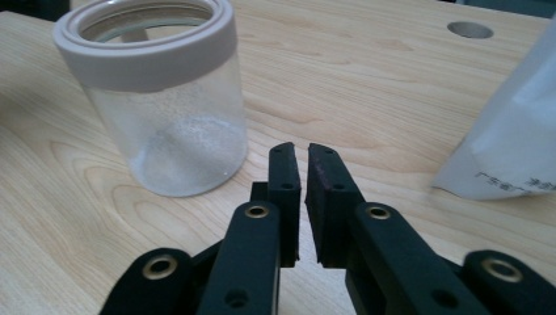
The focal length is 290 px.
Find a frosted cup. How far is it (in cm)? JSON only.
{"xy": [147, 49], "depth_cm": 10.7}
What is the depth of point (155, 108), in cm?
12.4
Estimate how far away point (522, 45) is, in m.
0.306
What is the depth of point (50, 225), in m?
0.160
